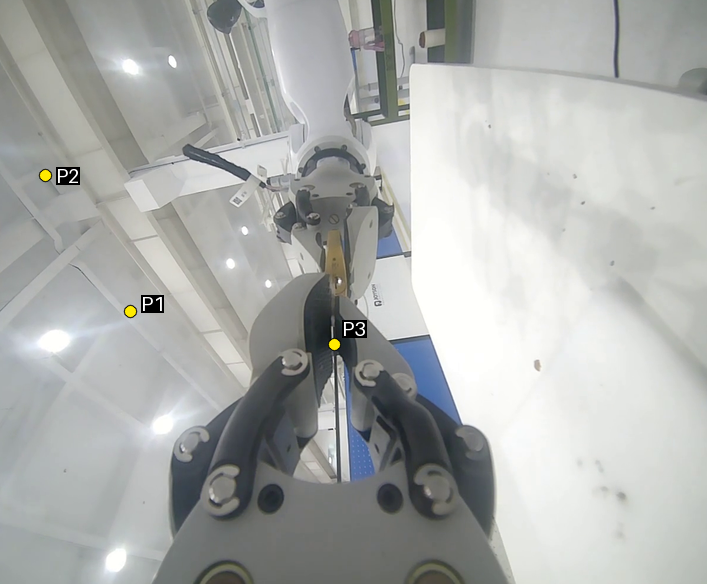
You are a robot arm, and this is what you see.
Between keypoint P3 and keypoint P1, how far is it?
4.45 metres

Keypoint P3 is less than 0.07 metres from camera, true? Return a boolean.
false

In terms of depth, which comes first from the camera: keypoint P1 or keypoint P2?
keypoint P2

